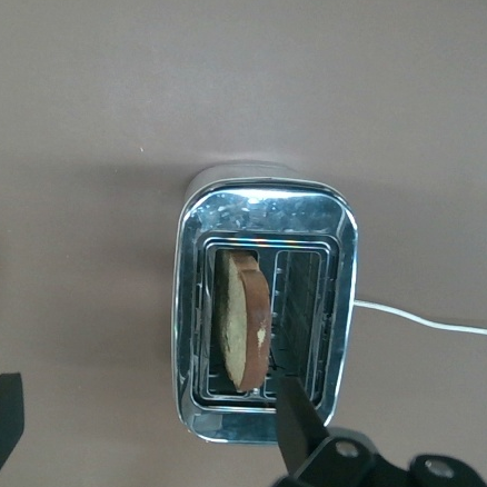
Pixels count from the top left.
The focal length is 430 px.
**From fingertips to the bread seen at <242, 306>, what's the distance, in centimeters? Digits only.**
17.6

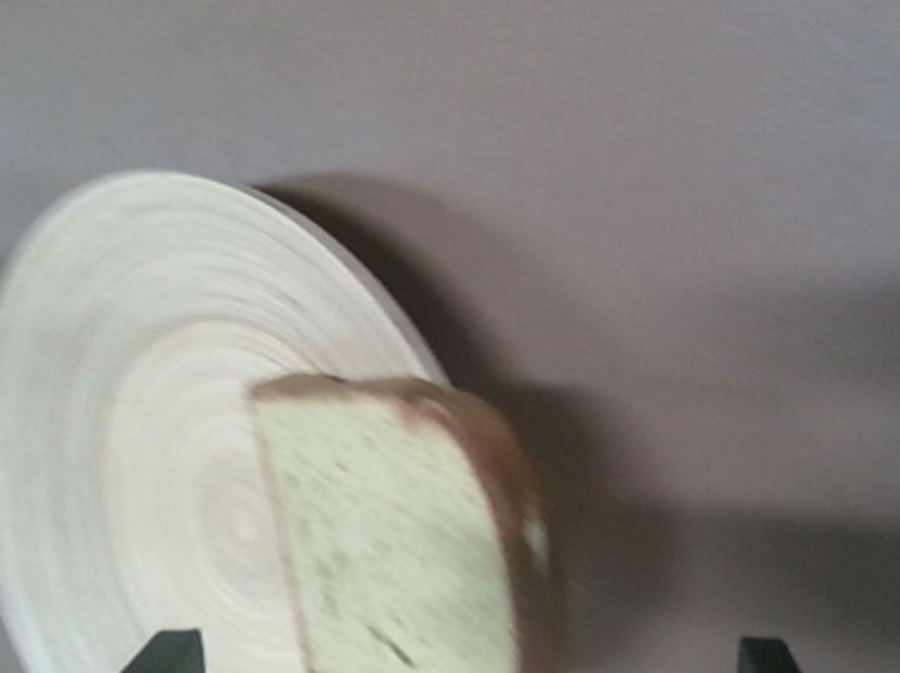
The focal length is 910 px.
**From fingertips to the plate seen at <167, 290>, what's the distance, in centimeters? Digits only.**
25.9

